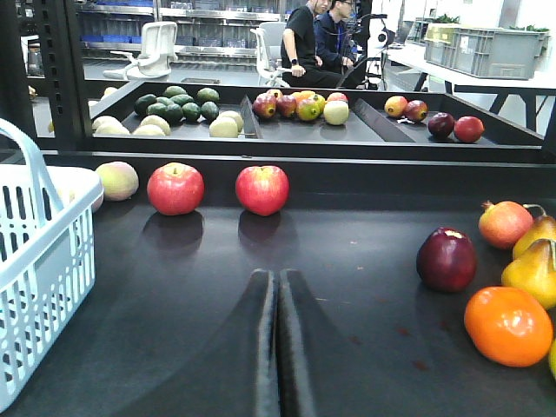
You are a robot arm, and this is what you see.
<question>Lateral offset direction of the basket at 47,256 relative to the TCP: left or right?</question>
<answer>That's left.</answer>
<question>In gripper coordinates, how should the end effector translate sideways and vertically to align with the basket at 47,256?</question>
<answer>The gripper should go 220 millimeters to the left and 137 millimeters down.</answer>
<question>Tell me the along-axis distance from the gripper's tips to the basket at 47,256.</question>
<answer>I'd say 275 millimeters.</answer>
